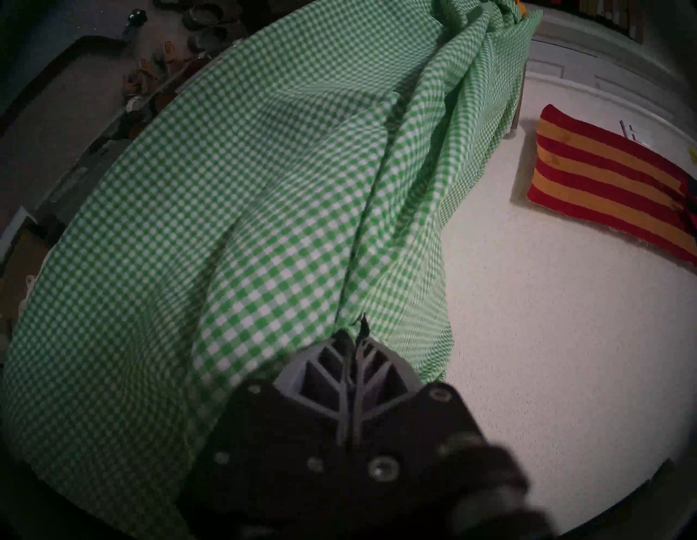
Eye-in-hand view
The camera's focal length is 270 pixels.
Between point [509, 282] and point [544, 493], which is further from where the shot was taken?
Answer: point [509, 282]
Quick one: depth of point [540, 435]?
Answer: roughly 32.5 centimeters
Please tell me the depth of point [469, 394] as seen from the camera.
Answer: roughly 37.9 centimeters
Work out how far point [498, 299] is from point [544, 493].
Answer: roughly 31.0 centimeters
